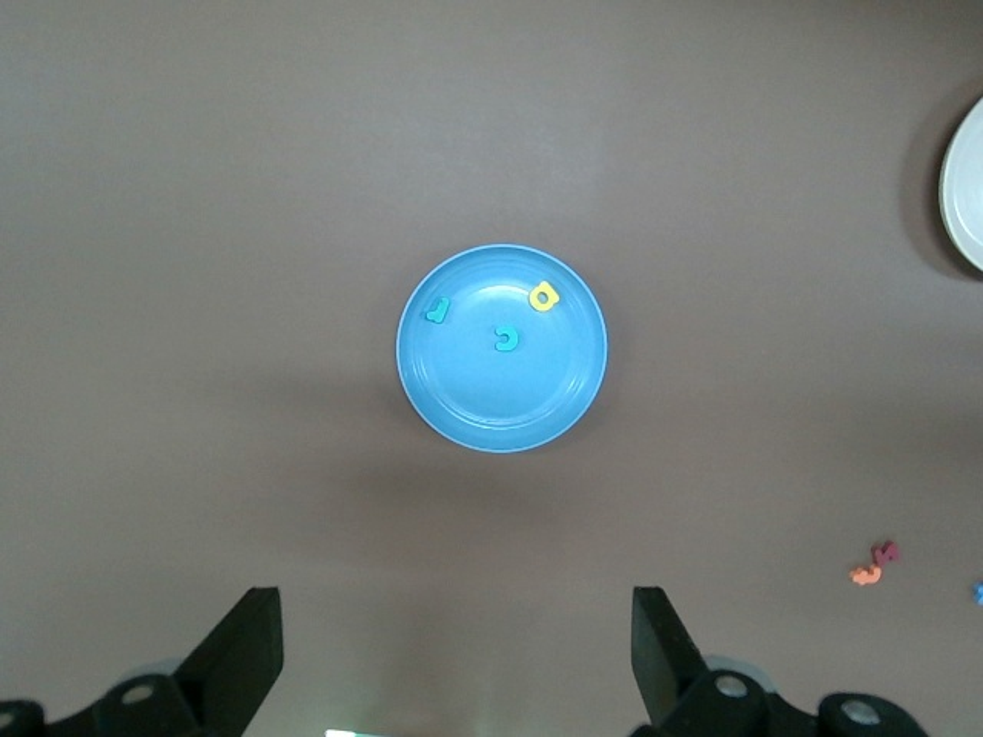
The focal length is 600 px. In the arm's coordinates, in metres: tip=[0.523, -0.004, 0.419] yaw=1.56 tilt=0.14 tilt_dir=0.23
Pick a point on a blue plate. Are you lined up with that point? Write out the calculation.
Blue plate: pixel (503, 337)
Where the gripper would land: (470, 343)
Error right in the image ≈ 0.031 m
Error up in the image ≈ 0.005 m
Image right, in the arm's axes = (cos(yaw), sin(yaw)) = (cos(1.56), sin(1.56)) = (0.011, 1.000)
Image up, in the arm's axes = (-sin(yaw), cos(yaw)) = (-1.000, 0.011)
Move = error right × image right + error up × image up = 0.031 × (0.011, 1.000) + 0.005 × (-1.000, 0.011) = (-0.005, 0.031) m
Target = tip + move = (0.523, -0.004) + (-0.005, 0.031) = (0.518, 0.027) m
Distance to move = √((-0.005)² + 0.031²) = 0.031 m
Lined up (within 0.02 m)? 0.031 ≥ 0.02, so no
